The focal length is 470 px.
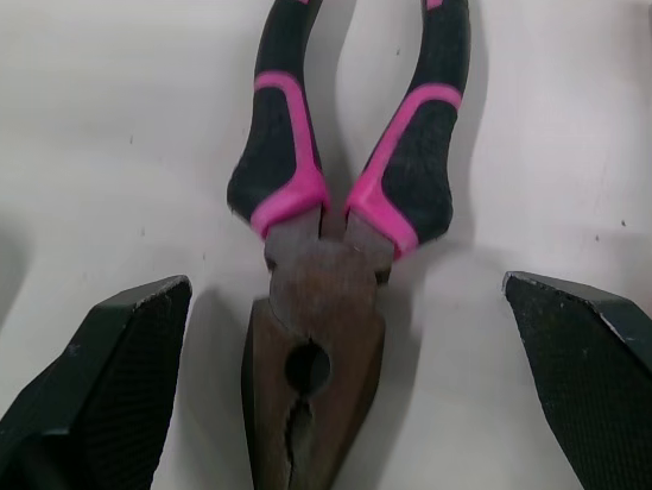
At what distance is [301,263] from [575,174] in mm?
77

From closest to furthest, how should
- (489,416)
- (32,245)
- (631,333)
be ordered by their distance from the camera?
(631,333)
(489,416)
(32,245)

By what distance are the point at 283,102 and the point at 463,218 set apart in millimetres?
52

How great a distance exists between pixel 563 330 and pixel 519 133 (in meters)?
0.06

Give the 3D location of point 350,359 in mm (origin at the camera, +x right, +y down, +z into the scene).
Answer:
(4, 20, 80)

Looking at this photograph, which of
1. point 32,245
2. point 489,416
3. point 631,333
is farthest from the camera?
point 32,245

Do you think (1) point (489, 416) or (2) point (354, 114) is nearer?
(1) point (489, 416)

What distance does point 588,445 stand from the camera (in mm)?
73

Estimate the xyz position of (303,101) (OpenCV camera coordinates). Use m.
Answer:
(-0.006, -0.035, 0.113)

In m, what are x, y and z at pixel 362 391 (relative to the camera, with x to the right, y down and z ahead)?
(0.006, 0.025, 0.079)

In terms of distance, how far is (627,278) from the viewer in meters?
0.10

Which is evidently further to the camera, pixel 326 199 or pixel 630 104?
pixel 630 104

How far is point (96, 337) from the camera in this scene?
0.07 metres

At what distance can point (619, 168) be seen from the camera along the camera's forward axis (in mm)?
118

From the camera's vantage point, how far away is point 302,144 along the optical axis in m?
0.10

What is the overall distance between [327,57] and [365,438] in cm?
10.5

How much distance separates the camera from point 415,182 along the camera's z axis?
0.10 m

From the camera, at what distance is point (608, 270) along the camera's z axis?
4.16 inches

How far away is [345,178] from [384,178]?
0.02m

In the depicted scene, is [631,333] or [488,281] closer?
[631,333]

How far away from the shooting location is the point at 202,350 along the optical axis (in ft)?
0.33

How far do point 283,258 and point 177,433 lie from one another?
42 mm

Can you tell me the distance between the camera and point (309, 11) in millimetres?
126
